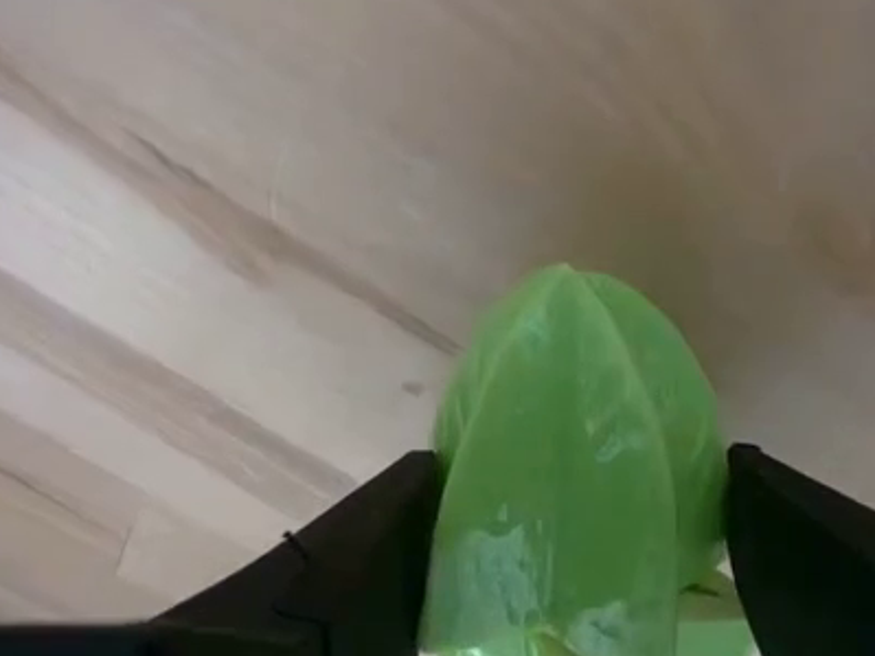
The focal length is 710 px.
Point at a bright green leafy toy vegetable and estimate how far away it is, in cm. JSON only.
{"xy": [586, 630], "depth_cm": 8.9}
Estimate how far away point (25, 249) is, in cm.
13.6
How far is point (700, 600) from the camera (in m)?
0.10
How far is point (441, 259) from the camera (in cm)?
11.6
